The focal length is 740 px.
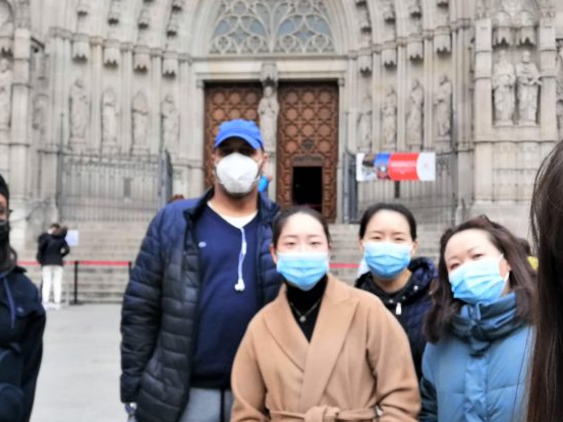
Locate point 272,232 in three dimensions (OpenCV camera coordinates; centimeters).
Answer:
(-4, 9, 315)

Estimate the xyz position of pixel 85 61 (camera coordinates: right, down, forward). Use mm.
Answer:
(-4878, -3716, 18352)

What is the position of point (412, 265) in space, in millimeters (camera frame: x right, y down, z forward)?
(635, 266, 3580)

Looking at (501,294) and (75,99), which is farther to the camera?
(75,99)

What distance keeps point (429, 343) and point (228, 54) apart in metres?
17.7

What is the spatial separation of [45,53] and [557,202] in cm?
1821

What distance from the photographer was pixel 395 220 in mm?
3441

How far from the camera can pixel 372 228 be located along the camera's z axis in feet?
11.3

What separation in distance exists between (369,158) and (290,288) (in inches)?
559

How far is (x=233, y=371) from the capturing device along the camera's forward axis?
2814mm

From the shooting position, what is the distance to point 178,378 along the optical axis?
117 inches

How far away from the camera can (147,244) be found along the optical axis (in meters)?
3.18

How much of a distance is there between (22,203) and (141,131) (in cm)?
373

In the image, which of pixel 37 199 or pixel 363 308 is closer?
pixel 363 308

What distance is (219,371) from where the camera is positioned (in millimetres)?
3056

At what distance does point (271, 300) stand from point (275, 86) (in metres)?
16.8

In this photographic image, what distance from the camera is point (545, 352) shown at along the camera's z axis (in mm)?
1166

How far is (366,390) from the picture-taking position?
274cm

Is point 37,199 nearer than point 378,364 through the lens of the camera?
No

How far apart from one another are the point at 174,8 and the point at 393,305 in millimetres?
17603

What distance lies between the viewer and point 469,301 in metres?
2.74
